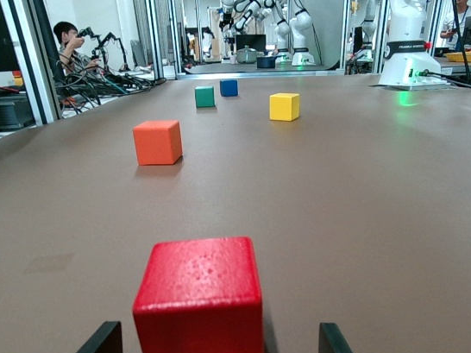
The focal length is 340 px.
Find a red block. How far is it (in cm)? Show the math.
Pixel: (198, 303)
Endpoints: (134, 321), (261, 310)
Apparent size = √((261 − 134)² + (321 − 310)²) = 127 px
True size ≈ 4.8 cm
Distance from the camera = focal length × true size / apparent size = 340 × 4.8 / 127 = 12.9 cm
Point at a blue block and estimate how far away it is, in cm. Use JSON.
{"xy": [229, 85], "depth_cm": 110.8}
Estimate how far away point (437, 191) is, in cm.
33.3
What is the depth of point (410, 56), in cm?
109.4
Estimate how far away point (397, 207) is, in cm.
30.3
